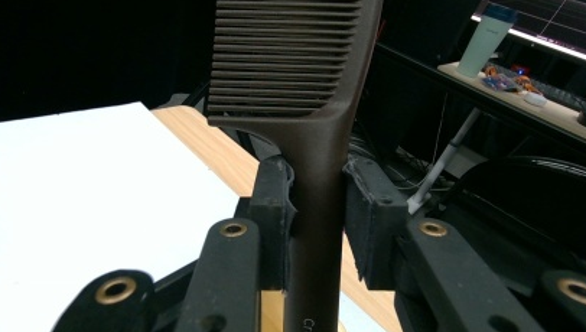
- What depth would a depth sensor at the camera report for the spot at pixel 553,6 in centimetres?
- approximately 112.1 centimetres
- Need to know the nearer one: the spot at pixel 477,205 or the spot at pixel 537,36.
- the spot at pixel 477,205
- Which is closer to the camera if you compare the spot at pixel 318,46 and the spot at pixel 149,124?
- the spot at pixel 318,46
- Tell me the distance between the camera and the spot at pixel 567,54. I need it in centimetres.
- approximately 113.7 centimetres
- How far back from the lens is the spot at pixel 556,129 in centimetres?
- approximately 74.6 centimetres
